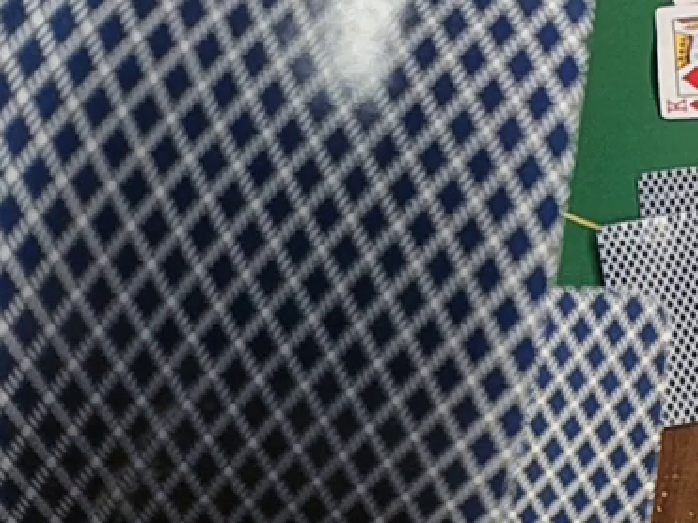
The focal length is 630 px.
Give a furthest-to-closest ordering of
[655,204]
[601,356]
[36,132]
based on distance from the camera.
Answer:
1. [655,204]
2. [601,356]
3. [36,132]

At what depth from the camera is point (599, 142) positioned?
0.854 feet

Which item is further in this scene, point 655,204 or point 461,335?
point 655,204

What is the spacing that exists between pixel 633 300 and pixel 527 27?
0.037 metres

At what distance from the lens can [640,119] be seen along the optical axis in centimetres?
25.1

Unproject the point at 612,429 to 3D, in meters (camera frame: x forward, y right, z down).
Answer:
(0.068, 0.031, 0.020)

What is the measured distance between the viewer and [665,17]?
0.250m

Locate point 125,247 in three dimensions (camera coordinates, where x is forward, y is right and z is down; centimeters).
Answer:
(4.7, -1.7, -0.1)

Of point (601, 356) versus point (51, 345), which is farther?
point (601, 356)

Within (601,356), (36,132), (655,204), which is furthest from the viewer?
(655,204)

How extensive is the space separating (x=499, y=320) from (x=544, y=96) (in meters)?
0.020

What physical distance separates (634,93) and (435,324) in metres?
0.247

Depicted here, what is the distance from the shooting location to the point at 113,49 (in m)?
0.045

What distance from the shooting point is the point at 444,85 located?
0.166ft

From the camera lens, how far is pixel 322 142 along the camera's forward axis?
5.0cm

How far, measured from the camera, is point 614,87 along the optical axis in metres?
0.261

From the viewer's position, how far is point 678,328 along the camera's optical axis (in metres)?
0.222

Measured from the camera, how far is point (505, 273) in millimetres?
53

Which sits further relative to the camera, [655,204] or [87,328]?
[655,204]

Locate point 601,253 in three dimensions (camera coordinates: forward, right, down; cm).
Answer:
(24.3, 10.2, -0.3)

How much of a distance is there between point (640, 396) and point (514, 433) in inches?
0.95

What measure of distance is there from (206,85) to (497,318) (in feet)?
0.102
